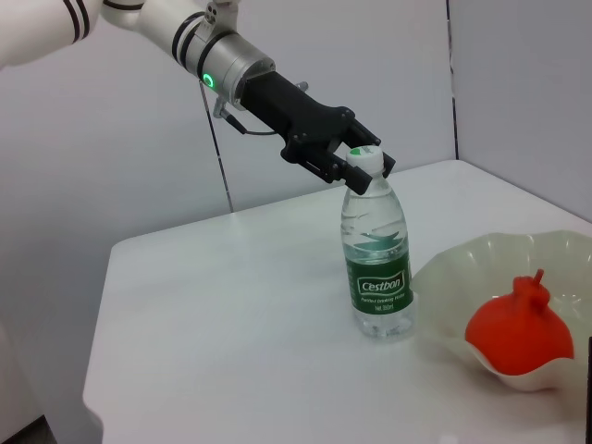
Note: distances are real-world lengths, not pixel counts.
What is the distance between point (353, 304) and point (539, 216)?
1.061 ft

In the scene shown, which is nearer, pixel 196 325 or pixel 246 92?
pixel 246 92

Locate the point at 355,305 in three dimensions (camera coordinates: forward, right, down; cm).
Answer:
(54.4, 5.2, 8.0)

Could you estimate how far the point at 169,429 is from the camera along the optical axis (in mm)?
477

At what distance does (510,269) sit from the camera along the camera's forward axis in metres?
0.564

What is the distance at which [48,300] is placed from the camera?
0.912 meters

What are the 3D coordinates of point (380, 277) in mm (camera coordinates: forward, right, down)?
(508, 71, 50)

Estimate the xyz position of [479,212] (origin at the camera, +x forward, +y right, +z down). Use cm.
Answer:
(77.3, 24.4, -1.5)

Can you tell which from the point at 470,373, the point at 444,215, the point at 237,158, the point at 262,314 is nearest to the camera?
the point at 470,373

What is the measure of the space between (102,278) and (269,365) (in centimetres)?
48.7

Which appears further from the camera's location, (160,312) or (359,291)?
(160,312)

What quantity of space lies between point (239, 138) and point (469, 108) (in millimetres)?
374

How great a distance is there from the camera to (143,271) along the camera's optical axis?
0.775m

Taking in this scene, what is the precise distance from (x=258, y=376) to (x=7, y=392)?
3.242 ft

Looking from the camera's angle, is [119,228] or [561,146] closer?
[561,146]

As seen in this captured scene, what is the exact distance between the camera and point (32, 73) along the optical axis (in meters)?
0.792

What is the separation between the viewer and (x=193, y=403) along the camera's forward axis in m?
0.502

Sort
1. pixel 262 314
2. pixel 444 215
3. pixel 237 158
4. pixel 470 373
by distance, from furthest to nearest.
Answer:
pixel 237 158 > pixel 444 215 > pixel 262 314 > pixel 470 373

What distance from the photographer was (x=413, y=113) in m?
0.945

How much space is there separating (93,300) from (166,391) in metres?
0.459

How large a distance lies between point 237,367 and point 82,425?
2.017 ft

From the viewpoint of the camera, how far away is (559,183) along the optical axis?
732mm

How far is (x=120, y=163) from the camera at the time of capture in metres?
0.864
